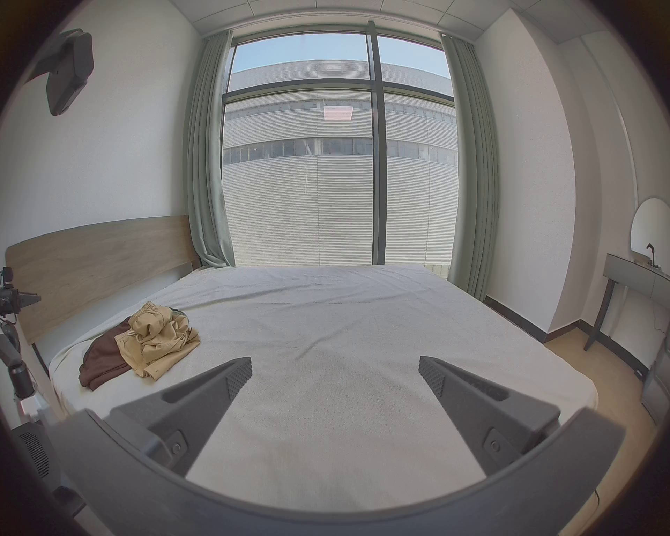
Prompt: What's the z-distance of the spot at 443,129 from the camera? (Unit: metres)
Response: The range from the camera to the spot at 443,129 is 1.21 m.

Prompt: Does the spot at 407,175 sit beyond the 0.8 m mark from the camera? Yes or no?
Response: Yes

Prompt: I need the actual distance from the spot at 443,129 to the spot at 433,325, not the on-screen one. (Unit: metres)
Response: The actual distance between the spot at 443,129 and the spot at 433,325 is close to 1.68 m.

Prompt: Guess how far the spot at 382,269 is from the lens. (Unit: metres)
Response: Seen from the camera, the spot at 382,269 lies at a depth of 1.32 m.

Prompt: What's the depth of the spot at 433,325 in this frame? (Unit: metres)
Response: As far as I can tell, the spot at 433,325 is 0.61 m from the camera.

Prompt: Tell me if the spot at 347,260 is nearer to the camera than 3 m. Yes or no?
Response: Yes

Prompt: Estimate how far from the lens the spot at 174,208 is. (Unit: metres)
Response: The z-distance from the camera to the spot at 174,208 is 1.13 m.

